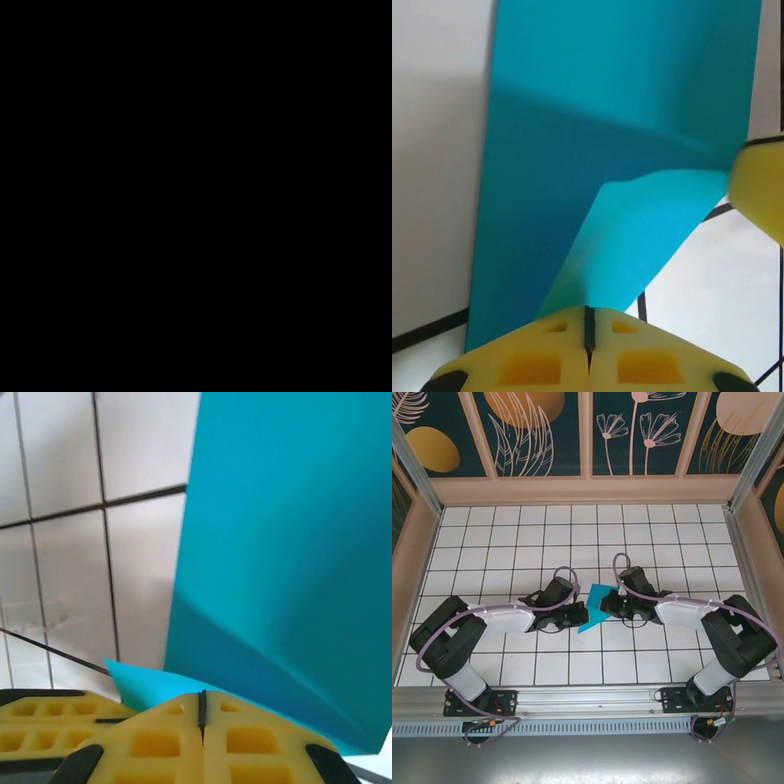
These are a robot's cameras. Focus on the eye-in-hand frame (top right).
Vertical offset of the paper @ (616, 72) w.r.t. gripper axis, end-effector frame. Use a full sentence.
To bring the jaws onto the paper @ (616, 72) vertically in the wrist view, the gripper should travel 1.9 inches up.
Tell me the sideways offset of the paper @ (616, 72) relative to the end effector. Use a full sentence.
Relative to the jaws, the side-to-side position of the paper @ (616, 72) is 0.3 inches right.
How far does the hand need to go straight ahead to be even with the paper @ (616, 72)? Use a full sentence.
Projected onto the approach axis, the distance from the fingertips to the paper @ (616, 72) comes to 2.1 inches.
